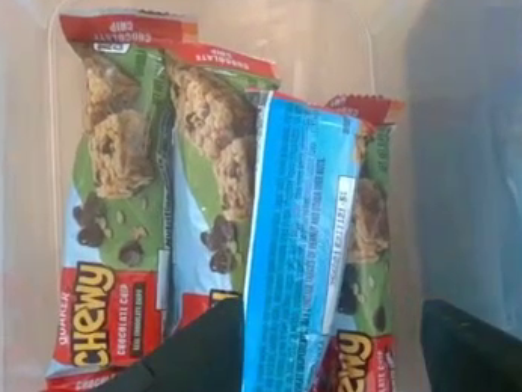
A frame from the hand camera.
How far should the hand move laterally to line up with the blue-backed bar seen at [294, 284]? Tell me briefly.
It's 0.7 cm to the left.
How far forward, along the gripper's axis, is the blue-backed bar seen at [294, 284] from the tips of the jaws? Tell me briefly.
Roughly 3.2 cm.
